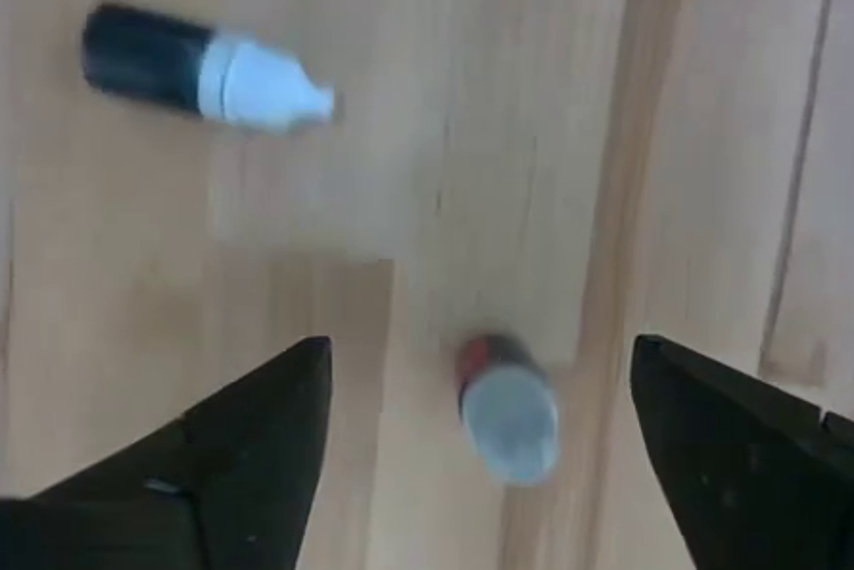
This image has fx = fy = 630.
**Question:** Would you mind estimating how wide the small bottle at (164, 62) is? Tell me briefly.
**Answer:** Somewhere near 1.7 cm.

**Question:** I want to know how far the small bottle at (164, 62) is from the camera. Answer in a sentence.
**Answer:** I'd estimate 12.0 cm.

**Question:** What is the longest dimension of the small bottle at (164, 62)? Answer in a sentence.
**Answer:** It comes to about 4.9 cm.

